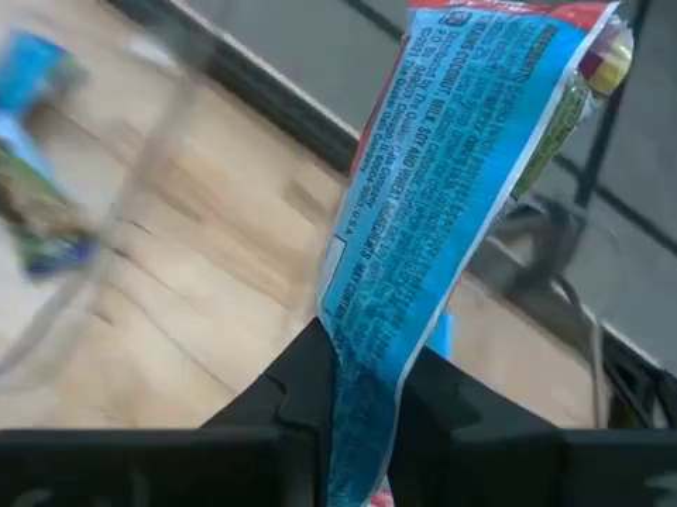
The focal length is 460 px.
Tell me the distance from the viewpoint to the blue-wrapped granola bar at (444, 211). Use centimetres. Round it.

8cm

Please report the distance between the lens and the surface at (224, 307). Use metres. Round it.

0.28m

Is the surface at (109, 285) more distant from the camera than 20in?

no

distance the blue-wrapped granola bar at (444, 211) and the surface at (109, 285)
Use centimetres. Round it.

24cm

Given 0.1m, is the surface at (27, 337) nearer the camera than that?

no

